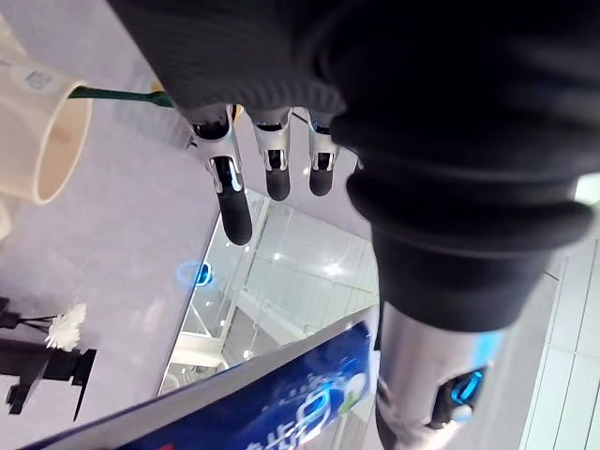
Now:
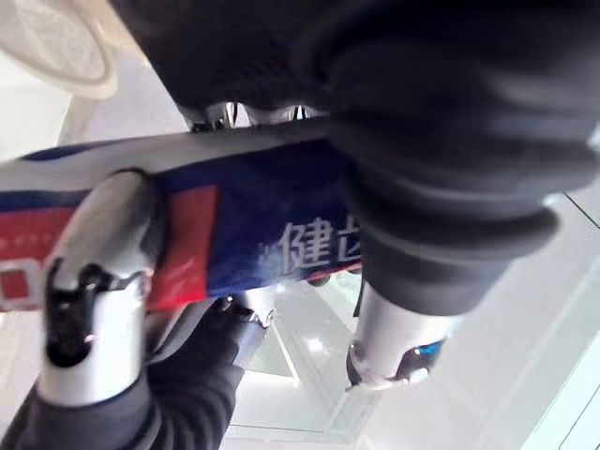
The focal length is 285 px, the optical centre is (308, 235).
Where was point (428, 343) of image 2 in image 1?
on the gripper
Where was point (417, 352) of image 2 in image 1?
on the gripper
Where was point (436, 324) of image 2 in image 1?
on the gripper
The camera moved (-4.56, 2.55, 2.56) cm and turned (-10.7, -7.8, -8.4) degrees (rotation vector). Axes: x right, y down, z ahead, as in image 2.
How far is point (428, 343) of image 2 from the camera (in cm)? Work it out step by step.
Same point in image 1: it moves with the camera, so can't triangulate
Depth ≈ 9.7 cm
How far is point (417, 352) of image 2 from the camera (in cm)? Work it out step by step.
Same point in image 1: it moves with the camera, so can't triangulate
Depth ≈ 10.1 cm
